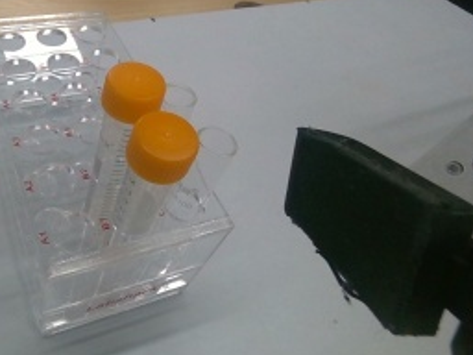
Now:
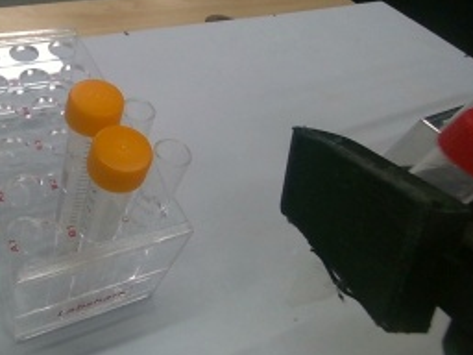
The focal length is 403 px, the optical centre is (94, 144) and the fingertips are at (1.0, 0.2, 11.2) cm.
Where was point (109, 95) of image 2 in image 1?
[151, 78]
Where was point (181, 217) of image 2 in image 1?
[221, 211]
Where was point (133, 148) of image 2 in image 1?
[179, 136]
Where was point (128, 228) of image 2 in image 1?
[163, 222]
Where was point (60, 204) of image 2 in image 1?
[90, 195]
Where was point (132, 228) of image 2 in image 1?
[167, 222]
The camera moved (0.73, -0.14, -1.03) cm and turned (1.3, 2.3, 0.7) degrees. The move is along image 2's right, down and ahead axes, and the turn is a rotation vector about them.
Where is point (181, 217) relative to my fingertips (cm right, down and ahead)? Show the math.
Match in image 1: (221, 211)
Lens distortion: small
With the camera's turn undone = (221, 211) rotated by (-1.3, -2.3, -0.7) degrees = (205, 218)
Shift in x = 205 - 181 = 24 px
Pixels from centre = 205 - 94 = 111 px
Depth = (focal length · move right - pixels from centre · move ahead) / shift = (403 · 0.73 - 111 · (-1.03)) / 24 = (294.19 - (-114.33)) / 24 = 408.52 / 24 = 17.0 cm
Right of the camera = (x - centre x) · depth / focal length = (181 - 94) · 17.0 / 403 = 3.7 cm
Down from the camera = (y - centre y) · depth / focal length = (217 - 144) · 17.0 / 403 = 3.1 cm
Offset = (right, down, depth) - fingertips = (3.7, 3.1, 17.0) - (1.0, 0.2, 11.2) = (2.7, 2.9, 5.8) cm
If I closed now, would that point be between the fingertips? no
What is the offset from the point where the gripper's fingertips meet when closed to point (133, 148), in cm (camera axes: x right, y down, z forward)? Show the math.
Match in image 1: (179, 136)
Lens distortion: small
With the camera's turn undone = (179, 136) rotated by (-1.3, -2.3, -0.7) degrees = (162, 144)
Shift in x = 162 - 133 = 29 px
Pixels from centre = 162 - 94 = 68 px
Depth = (focal length · move right - pixels from centre · move ahead) / shift = (403 · 0.73 - 68 · (-1.03)) / 29 = (294.19 - (-70.04)) / 29 = 364.23 / 29 = 12.6 cm
Right of the camera = (x - centre x) · depth / focal length = (133 - 94) · 12.6 / 403 = 1.2 cm
Down from the camera = (y - centre y) · depth / focal length = (148 - 144) · 12.6 / 403 = 0.1 cm
Offset = (right, down, depth) - fingertips = (1.2, 0.1, 12.6) - (1.0, 0.2, 11.2) = (0.2, -0.1, 1.4) cm
If I closed now, would that point be between the fingertips? maybe
